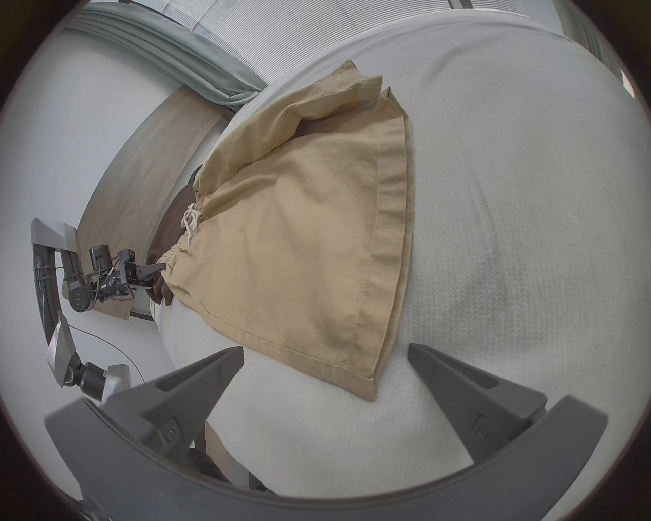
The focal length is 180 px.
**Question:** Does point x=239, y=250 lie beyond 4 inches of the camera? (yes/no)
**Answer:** yes

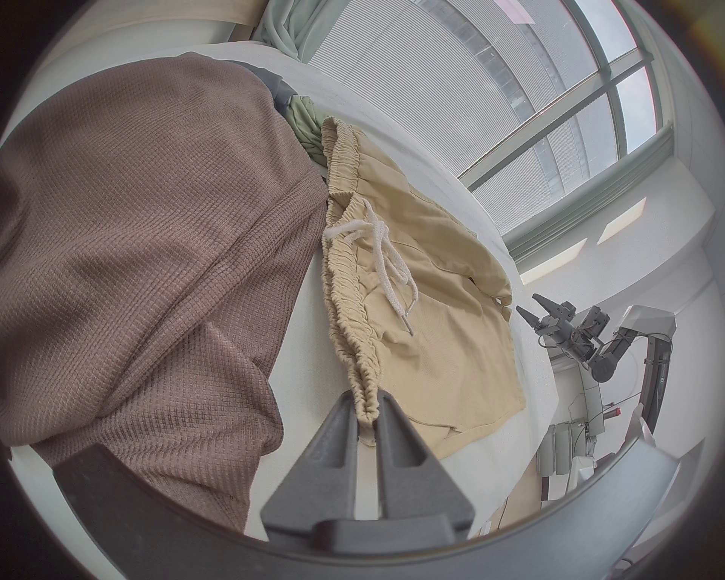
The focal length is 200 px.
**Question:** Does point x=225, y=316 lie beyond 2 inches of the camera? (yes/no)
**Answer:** yes

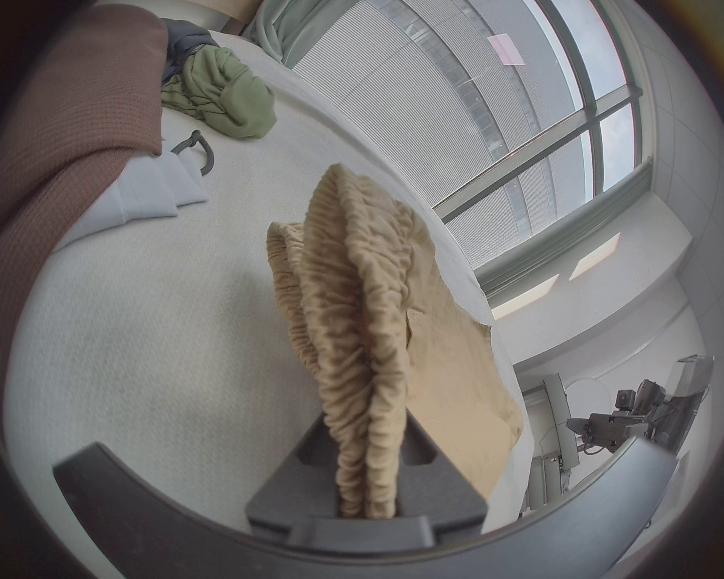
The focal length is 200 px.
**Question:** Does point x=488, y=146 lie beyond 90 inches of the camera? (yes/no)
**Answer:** no

